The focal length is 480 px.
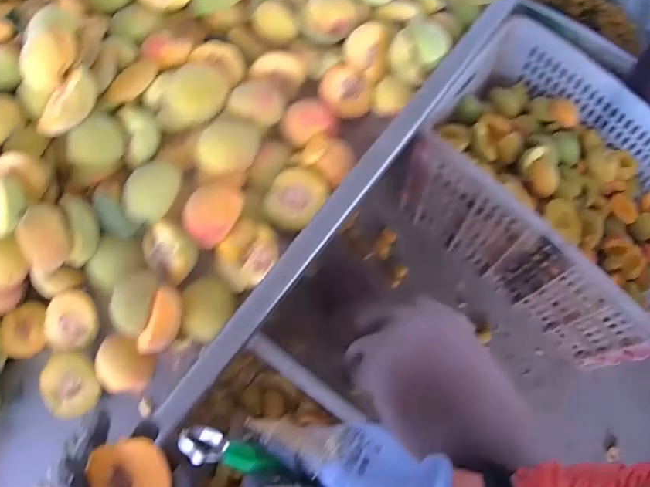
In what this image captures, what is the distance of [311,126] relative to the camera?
0.486 meters

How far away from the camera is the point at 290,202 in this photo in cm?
46.4

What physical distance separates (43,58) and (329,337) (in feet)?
1.972

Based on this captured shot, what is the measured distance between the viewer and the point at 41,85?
39.4cm

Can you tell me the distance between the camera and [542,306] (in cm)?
78.8

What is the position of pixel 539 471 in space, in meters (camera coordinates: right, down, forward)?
(0.150, 0.148, 0.271)

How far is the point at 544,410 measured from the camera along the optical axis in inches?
33.83

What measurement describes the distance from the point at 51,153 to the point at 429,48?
1.388 feet

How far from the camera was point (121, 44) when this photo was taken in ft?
1.491

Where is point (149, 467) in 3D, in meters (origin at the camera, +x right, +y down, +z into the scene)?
(-0.117, 0.150, 0.278)

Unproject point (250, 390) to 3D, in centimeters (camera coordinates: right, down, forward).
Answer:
(-9.9, 19.7, 61.0)

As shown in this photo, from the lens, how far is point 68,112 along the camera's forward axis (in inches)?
15.18

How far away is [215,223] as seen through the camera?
0.429m

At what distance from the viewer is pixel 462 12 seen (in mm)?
549
